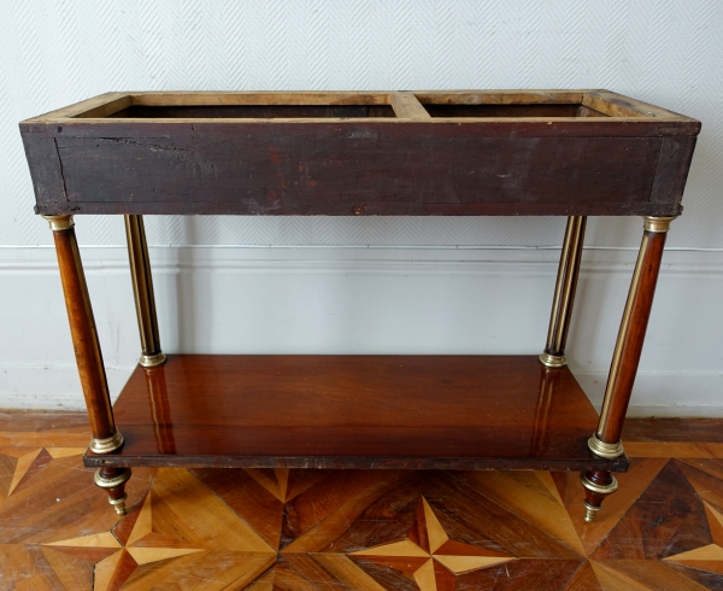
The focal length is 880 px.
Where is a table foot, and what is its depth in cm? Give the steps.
Location: (597, 491)
Opposite edges: (588, 522), (601, 470)
Size in pixels = √((601 − 588)² + (522 − 470)²) = 54 px
Actual size ≈ 10.9 cm
Depth = focal length × actual size / size in pixels = 880 × 10.9 / 54 = 177.6 cm
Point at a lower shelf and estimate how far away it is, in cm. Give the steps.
Location: (356, 413)
Opposite edges: (115, 413), (597, 417)
Size in pixels = √((597 − 115)² + (417 − 413)²) = 482 px
Actual size ≈ 102.7 cm
Depth = focal length × actual size / size in pixels = 880 × 102.7 / 482 = 187.5 cm
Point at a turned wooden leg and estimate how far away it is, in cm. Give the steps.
Location: (628, 356)
Opposite edges: (589, 520), (659, 218)
Size in pixels = √((659 − 589)² + (520 − 218)²) = 310 px
Actual size ≈ 58.4 cm
Depth = focal length × actual size / size in pixels = 880 × 58.4 / 310 = 165.8 cm
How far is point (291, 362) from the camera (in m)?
2.072
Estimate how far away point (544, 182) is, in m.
1.491
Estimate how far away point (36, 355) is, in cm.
213.5
